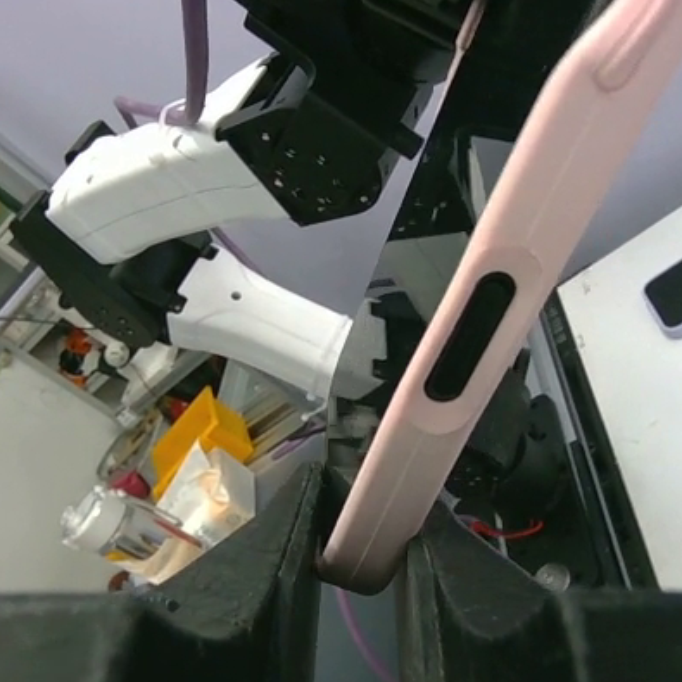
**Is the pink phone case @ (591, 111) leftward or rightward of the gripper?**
Right

